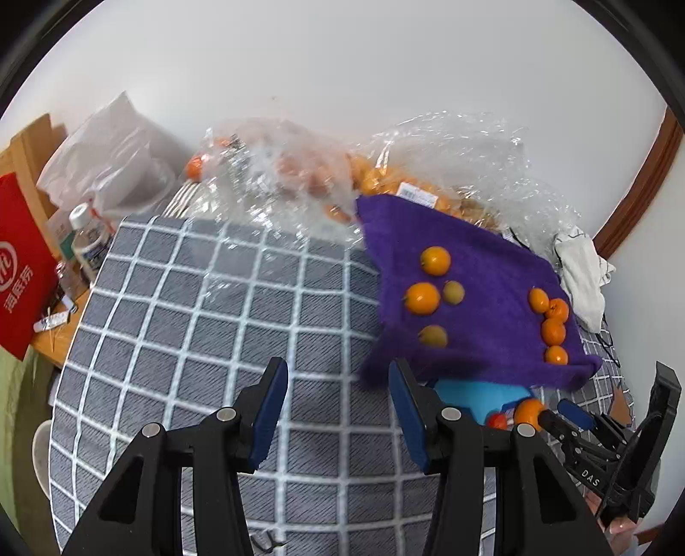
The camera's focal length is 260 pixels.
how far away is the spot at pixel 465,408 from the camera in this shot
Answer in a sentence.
From where the picture was taken, the spot at pixel 465,408 is about 20.7 centimetres away.
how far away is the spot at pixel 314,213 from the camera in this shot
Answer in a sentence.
From where the picture was taken, the spot at pixel 314,213 is about 27.5 centimetres away.
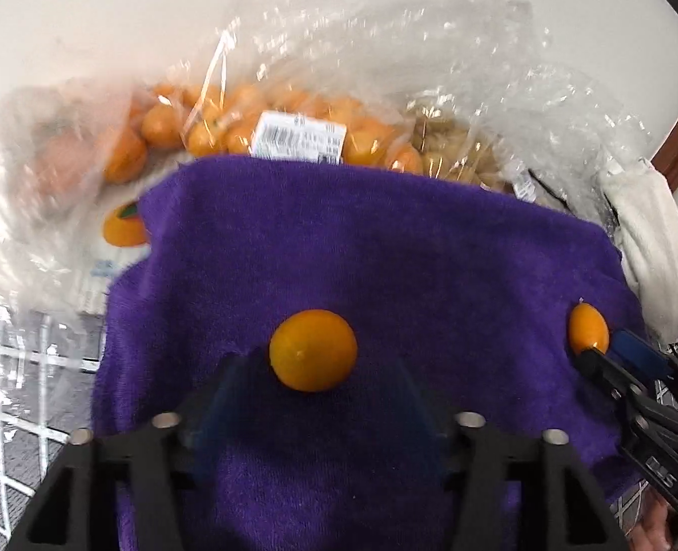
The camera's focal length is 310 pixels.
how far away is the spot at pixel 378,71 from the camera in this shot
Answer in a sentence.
From where the picture was taken, the spot at pixel 378,71 is about 19.4 centimetres away.
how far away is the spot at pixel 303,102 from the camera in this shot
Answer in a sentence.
From where the picture was taken, the spot at pixel 303,102 is about 18.6 centimetres away.
